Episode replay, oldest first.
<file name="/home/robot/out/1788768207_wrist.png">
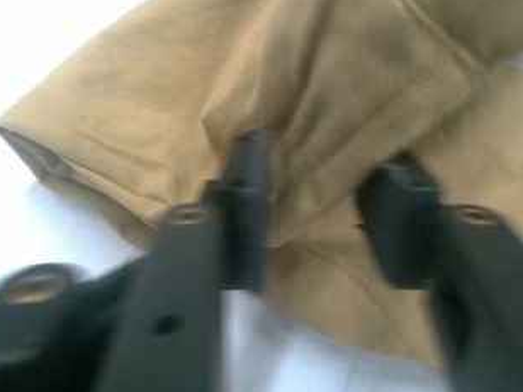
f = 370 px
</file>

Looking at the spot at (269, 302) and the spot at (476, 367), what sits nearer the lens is the spot at (476, 367).
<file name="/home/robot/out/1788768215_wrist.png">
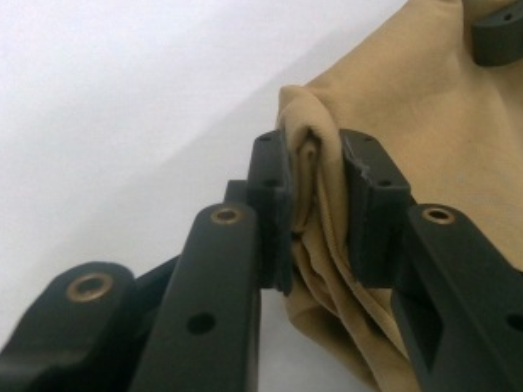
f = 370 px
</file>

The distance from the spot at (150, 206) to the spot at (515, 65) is 173 mm.
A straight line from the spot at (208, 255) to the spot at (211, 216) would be 14 mm long.
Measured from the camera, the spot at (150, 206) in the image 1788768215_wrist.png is 159 mm away.
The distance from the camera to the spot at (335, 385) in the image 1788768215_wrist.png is 134 mm.
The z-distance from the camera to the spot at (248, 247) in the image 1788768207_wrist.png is 84 mm.
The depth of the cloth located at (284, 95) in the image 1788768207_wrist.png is 97 mm.
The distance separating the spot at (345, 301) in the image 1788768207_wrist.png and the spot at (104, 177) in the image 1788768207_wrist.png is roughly 88 mm.
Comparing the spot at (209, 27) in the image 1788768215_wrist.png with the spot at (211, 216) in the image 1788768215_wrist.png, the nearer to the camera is the spot at (211, 216) in the image 1788768215_wrist.png.
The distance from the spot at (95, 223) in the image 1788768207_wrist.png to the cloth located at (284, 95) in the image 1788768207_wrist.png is 95 mm.
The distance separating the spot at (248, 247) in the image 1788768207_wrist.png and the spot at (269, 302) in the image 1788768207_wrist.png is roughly 59 mm.
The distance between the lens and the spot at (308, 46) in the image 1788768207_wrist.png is 91 mm.
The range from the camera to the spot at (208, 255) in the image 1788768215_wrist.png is 66 mm.
